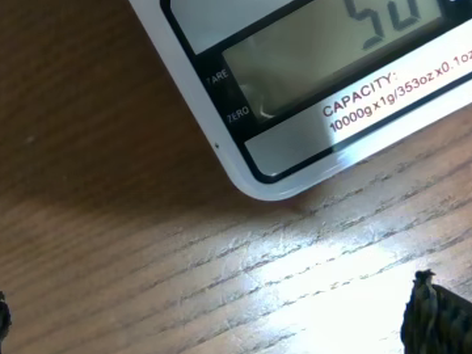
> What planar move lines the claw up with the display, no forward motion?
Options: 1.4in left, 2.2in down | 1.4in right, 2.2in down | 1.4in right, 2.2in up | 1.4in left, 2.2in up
1.4in right, 2.2in up
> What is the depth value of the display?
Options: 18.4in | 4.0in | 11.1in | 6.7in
4.0in
